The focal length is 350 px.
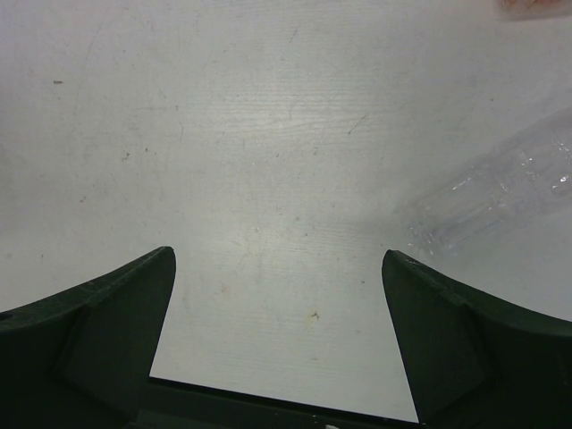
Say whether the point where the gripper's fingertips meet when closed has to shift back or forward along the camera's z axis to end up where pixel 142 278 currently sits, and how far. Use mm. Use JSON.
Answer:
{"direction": "back", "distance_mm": 34}

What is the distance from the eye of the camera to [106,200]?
394 mm

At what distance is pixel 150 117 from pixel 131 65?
55 mm

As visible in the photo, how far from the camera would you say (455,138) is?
30.1 centimetres

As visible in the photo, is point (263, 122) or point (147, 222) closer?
point (263, 122)

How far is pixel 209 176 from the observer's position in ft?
1.182

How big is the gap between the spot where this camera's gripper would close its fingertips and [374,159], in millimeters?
202

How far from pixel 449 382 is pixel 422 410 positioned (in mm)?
25

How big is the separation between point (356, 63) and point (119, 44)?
241 millimetres

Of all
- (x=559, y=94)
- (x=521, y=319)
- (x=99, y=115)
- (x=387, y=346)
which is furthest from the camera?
(x=99, y=115)

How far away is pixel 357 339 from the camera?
0.355 m

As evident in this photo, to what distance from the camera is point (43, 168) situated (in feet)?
1.336

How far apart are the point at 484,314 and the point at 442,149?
25.6cm

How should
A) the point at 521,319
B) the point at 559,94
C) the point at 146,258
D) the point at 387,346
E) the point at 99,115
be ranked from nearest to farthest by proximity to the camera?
the point at 521,319 → the point at 146,258 → the point at 559,94 → the point at 387,346 → the point at 99,115

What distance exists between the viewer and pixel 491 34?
281mm

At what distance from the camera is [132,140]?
0.373 m

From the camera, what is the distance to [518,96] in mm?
284

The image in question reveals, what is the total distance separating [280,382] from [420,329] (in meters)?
0.319

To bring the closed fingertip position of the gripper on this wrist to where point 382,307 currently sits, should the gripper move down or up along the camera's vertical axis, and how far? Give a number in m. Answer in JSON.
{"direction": "down", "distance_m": 0.073}

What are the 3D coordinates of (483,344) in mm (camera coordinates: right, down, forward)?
(43, 28, 74)

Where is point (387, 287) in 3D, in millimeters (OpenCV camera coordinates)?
(42, 30, 143)

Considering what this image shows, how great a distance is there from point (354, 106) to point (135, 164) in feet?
0.774

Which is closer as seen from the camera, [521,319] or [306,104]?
[521,319]

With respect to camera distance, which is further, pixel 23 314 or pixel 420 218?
pixel 420 218

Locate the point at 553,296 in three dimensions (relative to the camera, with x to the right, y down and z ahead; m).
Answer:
(0.236, 0.073, 0.305)

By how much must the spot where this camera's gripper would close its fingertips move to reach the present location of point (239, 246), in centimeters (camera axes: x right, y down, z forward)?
(-4.3, 1.6, 21.7)

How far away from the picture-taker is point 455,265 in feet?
1.049
